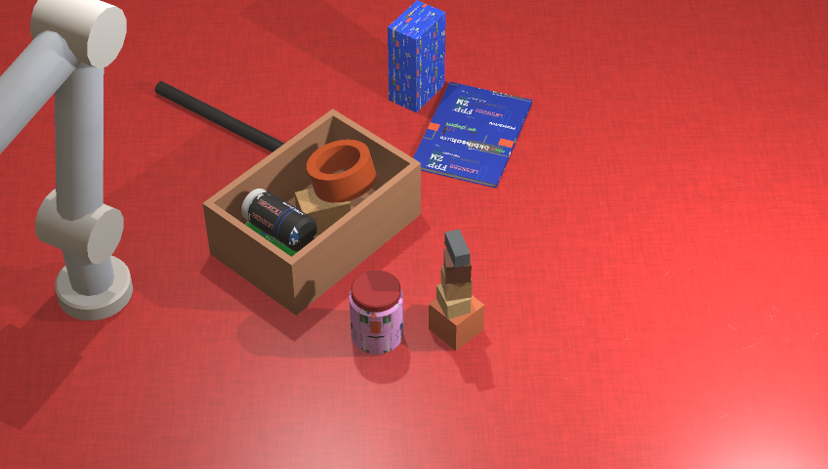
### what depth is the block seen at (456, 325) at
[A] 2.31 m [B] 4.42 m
[A] 2.31 m

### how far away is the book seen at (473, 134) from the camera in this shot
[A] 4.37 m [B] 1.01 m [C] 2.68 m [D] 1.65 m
[C] 2.68 m

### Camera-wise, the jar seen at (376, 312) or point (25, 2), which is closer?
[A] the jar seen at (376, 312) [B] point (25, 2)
[A] the jar seen at (376, 312)

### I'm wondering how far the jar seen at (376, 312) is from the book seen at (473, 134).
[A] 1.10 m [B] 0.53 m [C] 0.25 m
[B] 0.53 m

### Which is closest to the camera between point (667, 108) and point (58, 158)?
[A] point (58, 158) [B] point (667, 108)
[A] point (58, 158)

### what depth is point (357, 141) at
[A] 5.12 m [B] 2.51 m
[B] 2.51 m

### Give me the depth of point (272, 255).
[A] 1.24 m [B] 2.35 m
[B] 2.35 m

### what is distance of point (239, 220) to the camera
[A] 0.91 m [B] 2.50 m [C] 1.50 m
[B] 2.50 m

